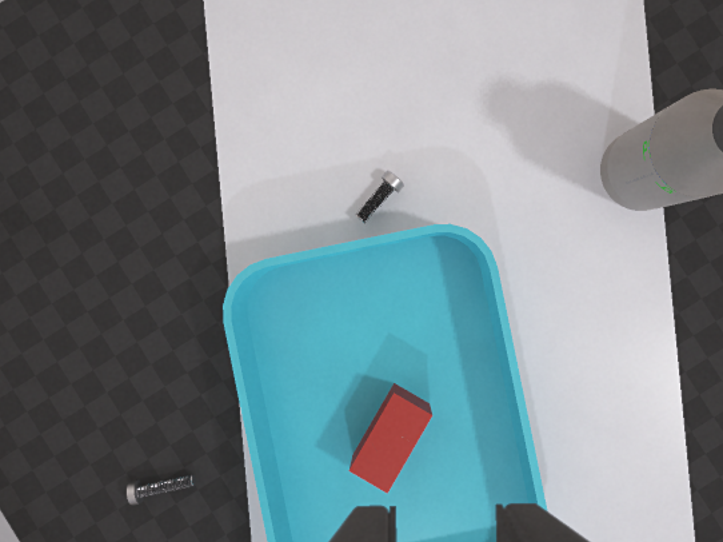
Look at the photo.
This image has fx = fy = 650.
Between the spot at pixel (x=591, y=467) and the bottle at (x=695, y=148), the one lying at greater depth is the spot at pixel (x=591, y=467).
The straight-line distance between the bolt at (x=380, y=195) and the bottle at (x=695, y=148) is 19 cm.
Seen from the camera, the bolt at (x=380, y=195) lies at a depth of 42 cm.
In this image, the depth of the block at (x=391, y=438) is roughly 40 cm.
